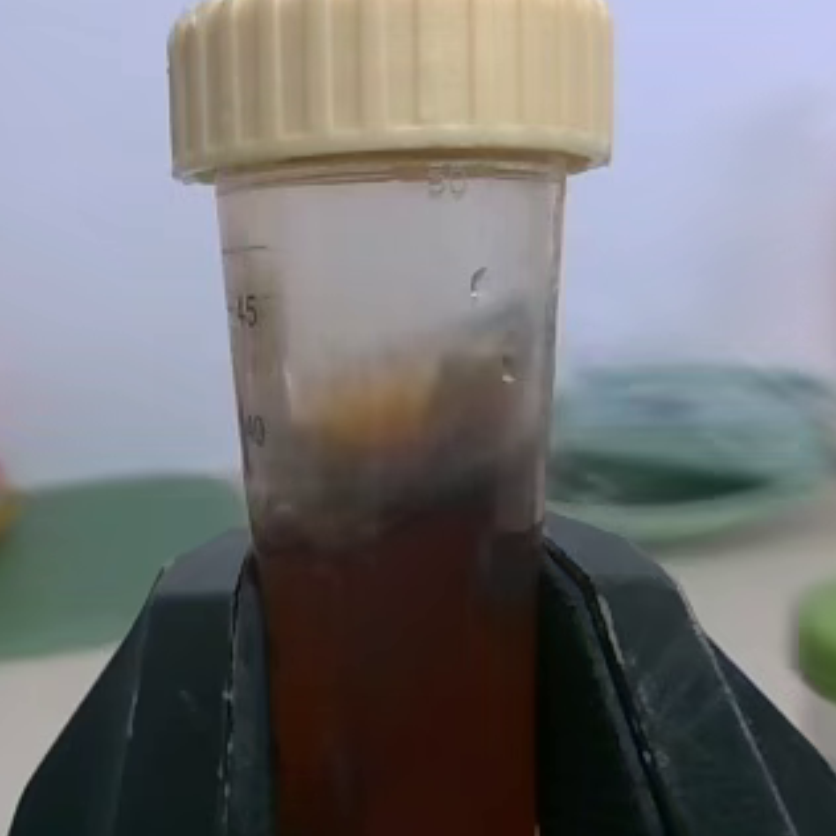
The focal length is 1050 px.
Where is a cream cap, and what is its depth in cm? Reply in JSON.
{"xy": [371, 59], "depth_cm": 6.6}
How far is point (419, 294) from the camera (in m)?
0.072
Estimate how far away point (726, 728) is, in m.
0.064
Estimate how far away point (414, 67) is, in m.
0.066
